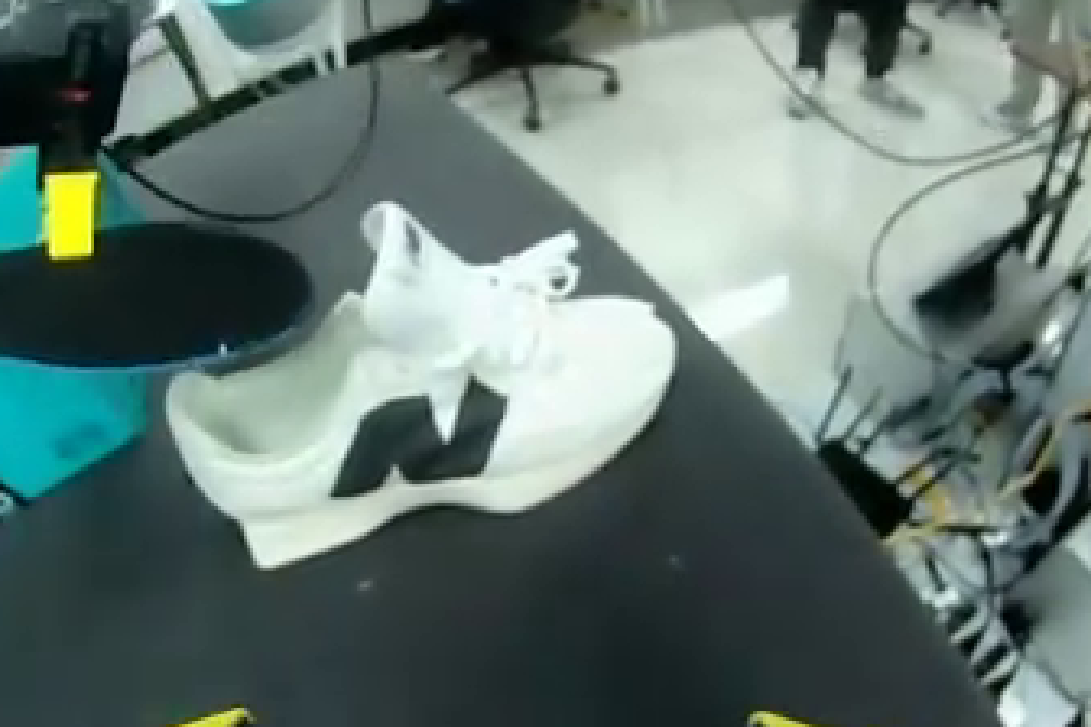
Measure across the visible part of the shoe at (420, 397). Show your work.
Physical size ≈ 25.2 cm
Edges: (248, 547), (574, 264)
Size in pixels = √((574 - 248)² + (547 - 264)²) = 432 px
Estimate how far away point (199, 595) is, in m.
0.40
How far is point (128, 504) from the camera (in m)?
0.45
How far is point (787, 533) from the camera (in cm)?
35.6
